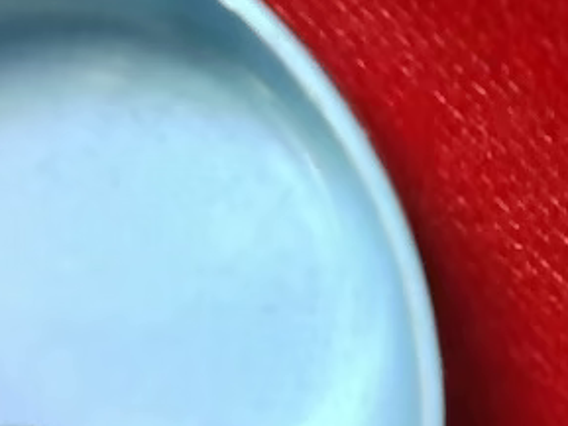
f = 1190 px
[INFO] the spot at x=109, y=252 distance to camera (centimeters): 17
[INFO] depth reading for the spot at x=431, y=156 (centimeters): 16
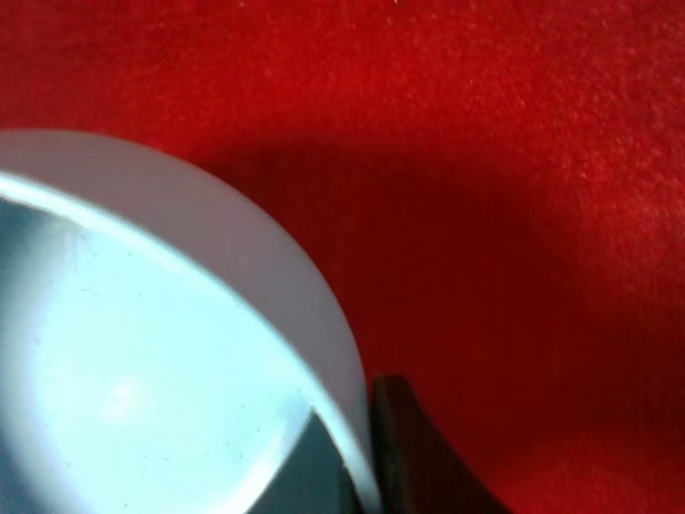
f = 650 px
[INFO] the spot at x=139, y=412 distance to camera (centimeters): 14
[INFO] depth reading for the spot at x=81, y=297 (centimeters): 14
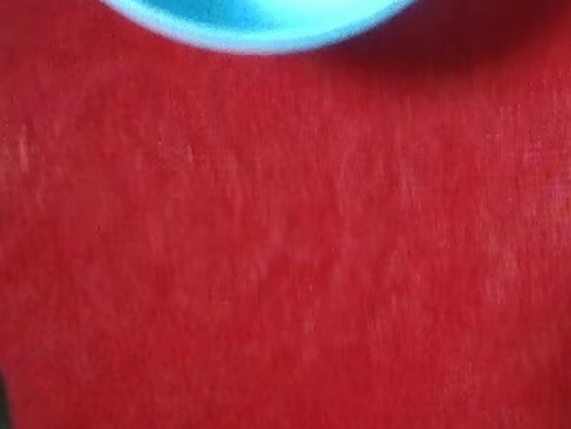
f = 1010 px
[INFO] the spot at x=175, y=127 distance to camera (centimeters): 28
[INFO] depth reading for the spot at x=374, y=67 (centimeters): 27
